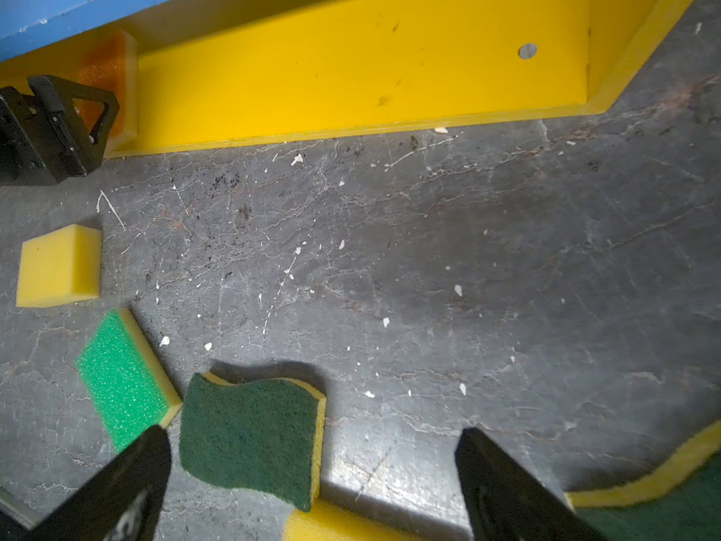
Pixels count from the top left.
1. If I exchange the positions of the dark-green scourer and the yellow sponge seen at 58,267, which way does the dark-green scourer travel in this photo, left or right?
Left
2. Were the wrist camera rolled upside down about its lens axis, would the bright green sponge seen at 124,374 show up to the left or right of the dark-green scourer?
Right
